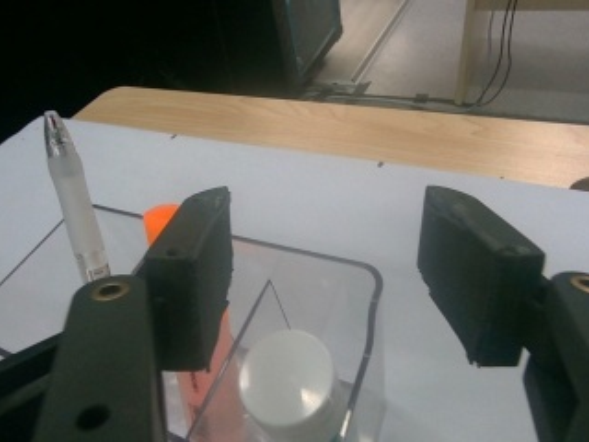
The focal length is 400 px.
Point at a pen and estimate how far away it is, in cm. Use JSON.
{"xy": [67, 170], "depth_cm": 14.7}
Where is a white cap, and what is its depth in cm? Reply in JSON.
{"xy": [288, 382], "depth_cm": 10.2}
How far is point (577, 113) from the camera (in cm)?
134.1
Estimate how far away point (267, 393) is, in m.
0.10
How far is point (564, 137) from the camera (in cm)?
31.7
